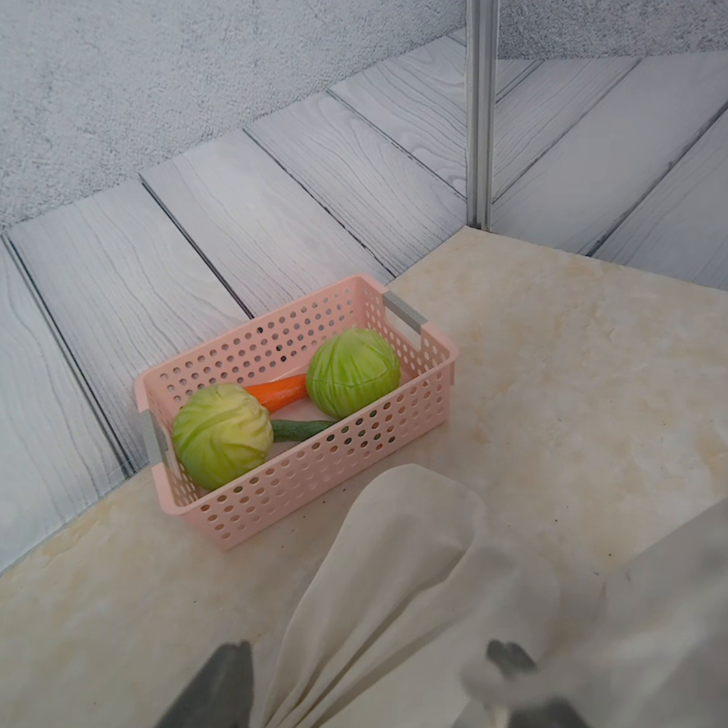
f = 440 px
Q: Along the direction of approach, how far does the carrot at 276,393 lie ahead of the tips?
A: 37.9 cm
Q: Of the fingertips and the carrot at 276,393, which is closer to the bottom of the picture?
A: the fingertips
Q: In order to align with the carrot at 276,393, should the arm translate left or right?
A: left
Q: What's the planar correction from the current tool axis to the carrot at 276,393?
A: 8.5 cm to the left, 12.0 cm down
